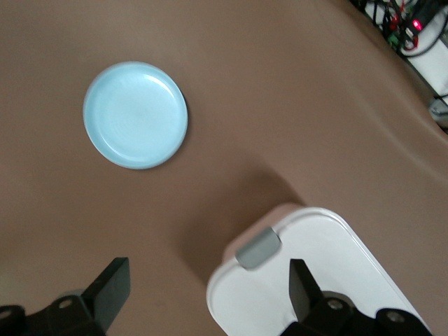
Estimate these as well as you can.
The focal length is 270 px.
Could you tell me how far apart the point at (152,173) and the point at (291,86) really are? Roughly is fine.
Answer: 31 centimetres
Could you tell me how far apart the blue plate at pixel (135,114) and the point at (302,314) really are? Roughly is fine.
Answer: 46 centimetres
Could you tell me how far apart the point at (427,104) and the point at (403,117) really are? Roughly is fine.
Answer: 5 centimetres
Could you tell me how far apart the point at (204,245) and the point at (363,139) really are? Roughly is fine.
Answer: 37 centimetres
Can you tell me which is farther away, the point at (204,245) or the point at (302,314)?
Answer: The point at (204,245)
